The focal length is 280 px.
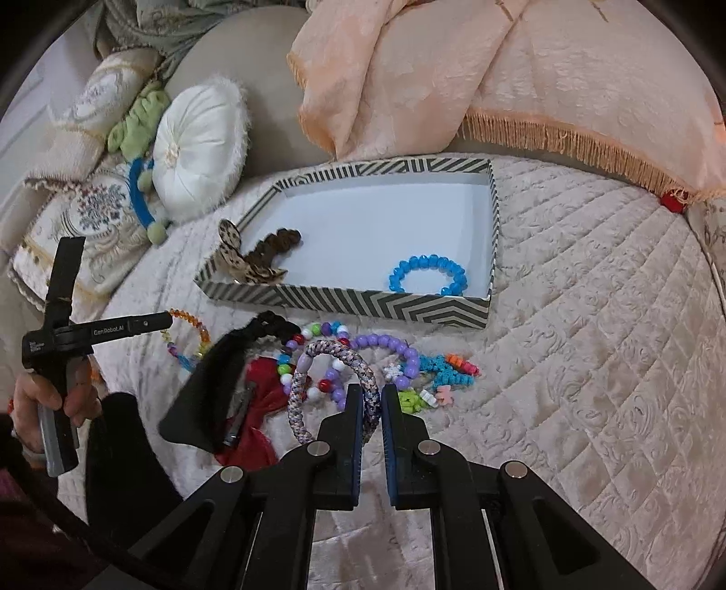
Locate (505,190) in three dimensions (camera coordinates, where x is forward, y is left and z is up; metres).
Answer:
(0.289, -0.174, 0.163)

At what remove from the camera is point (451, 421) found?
0.17 meters

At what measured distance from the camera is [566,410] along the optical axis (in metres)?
0.14

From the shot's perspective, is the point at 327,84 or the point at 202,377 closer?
the point at 202,377

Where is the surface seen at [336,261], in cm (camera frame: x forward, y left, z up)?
(28.9, 3.0, 6.4)

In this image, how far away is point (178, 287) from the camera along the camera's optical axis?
390 millimetres

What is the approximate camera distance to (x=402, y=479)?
0.07 m

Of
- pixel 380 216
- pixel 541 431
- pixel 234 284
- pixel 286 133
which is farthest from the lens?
pixel 286 133

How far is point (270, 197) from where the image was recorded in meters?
0.40

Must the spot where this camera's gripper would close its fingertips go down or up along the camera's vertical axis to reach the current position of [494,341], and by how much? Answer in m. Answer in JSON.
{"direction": "up", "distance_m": 0.022}

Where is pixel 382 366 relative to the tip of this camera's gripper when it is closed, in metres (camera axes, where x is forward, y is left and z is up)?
(0.074, -0.012, 0.004)

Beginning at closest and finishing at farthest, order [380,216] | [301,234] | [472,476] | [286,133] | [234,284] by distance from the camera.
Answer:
1. [472,476]
2. [234,284]
3. [380,216]
4. [301,234]
5. [286,133]

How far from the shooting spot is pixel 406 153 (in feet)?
1.34

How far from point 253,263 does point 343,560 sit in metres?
0.30

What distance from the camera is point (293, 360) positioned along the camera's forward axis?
8.85 inches

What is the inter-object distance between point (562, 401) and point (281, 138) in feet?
2.30

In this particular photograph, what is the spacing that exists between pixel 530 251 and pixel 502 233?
1.48 inches

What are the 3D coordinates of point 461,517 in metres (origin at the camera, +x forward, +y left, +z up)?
(0.047, -0.021, -0.043)

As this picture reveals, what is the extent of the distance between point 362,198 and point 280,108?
38.1 centimetres

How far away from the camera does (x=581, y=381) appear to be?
0.15 meters

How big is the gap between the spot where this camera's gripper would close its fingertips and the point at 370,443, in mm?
58

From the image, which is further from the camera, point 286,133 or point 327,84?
point 286,133

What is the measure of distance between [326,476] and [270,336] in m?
0.20

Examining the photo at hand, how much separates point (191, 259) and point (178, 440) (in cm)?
38.1

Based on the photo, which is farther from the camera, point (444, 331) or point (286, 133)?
point (286, 133)

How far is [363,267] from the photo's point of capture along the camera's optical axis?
271 millimetres

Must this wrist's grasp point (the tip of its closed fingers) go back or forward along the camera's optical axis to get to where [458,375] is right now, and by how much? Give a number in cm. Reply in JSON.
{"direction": "forward", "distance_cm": 4.5}
